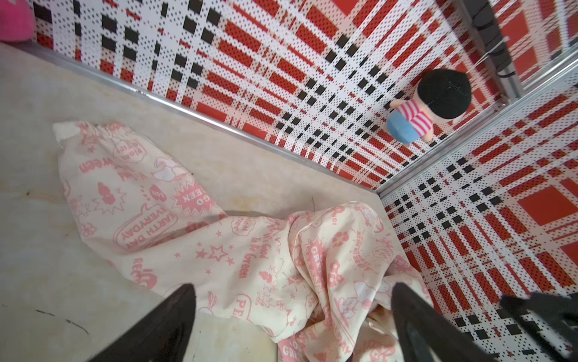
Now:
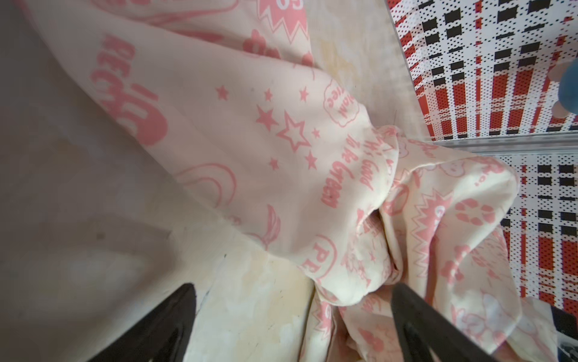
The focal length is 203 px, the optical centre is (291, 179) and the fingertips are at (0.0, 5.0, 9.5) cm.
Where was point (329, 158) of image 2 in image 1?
[241, 254]
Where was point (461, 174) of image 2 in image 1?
[320, 224]
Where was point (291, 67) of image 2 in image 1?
[207, 227]
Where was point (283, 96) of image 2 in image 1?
[208, 240]
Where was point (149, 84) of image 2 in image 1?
[148, 267]
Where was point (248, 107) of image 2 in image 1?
[191, 254]
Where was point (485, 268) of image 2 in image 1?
[364, 267]
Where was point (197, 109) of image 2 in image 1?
[167, 266]
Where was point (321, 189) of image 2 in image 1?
[238, 272]
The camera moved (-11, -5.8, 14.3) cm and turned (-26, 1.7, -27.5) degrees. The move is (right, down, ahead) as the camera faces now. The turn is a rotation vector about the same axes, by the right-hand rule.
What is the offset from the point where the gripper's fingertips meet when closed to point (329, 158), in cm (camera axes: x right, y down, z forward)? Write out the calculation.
Match in image 1: (241, 254)
Lens distortion: small
With the camera's turn undone = (241, 254) rotated by (26, -1.7, 27.5) degrees = (230, 130)
Shift in x = 230 - 329 = -99 px
Pixels from centre = 230 - 291 = -61 px
Depth = (focal length * move right - pixels from centre * move ahead) / shift = (203 * (-11) - (-61) * 14.3) / (-99) = (-2233 - (-872.3)) / (-99) = -1360.7 / (-99) = 13.7 cm
Right of the camera = (x - centre x) * depth / focal length = (329 - 291) * 13.7 / 203 = 2.6 cm
Down from the camera = (y - centre y) * depth / focal length = (158 - 179) * 13.7 / 203 = -1.4 cm
From the fingertips = (right, down, depth) - fingertips = (2.6, -1.4, 13.7) - (0.0, 5.0, 9.5) = (2.6, -6.4, 4.2) cm
Between the fingers? no
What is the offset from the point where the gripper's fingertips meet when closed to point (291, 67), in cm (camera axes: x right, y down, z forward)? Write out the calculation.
Match in image 1: (207, 227)
Lens distortion: small
With the camera's turn undone = (207, 227) rotated by (26, -1.7, 27.5) degrees = (206, 88)
Shift in x = 206 - 291 = -85 px
Pixels from centre = 206 - 291 = -85 px
Depth = (focal length * move right - pixels from centre * move ahead) / shift = (203 * (-11) - (-85) * 14.3) / (-85) = (-2233 - (-1215.5)) / (-85) = -1017.5 / (-85) = 12.0 cm
Right of the camera ≈ 0.0 cm
Down from the camera ≈ -6.2 cm
From the fingertips = (right, down, depth) - fingertips = (0.0, -6.2, 12.0) - (0.0, 5.0, 9.5) = (0.0, -11.2, 2.5) cm
Between the fingers? no
